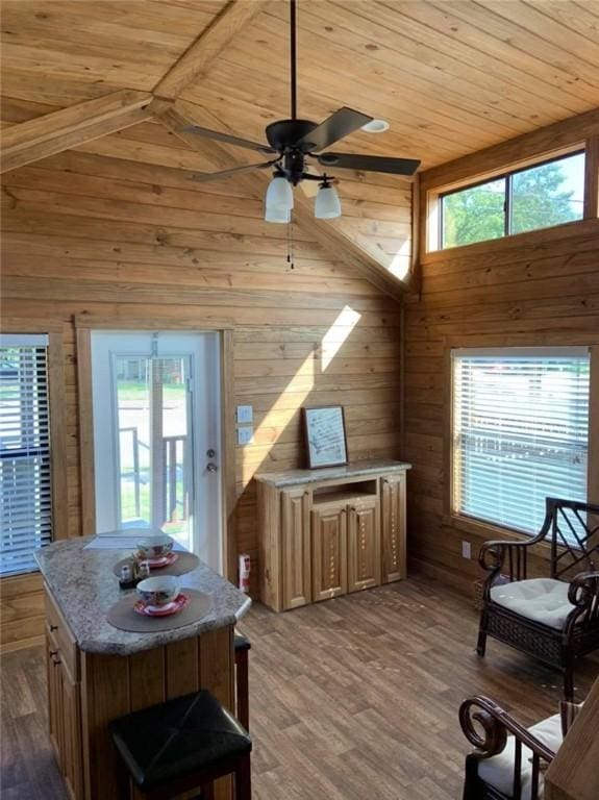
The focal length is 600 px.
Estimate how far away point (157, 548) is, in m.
2.557
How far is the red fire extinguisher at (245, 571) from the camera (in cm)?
434.0
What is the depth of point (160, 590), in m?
2.076
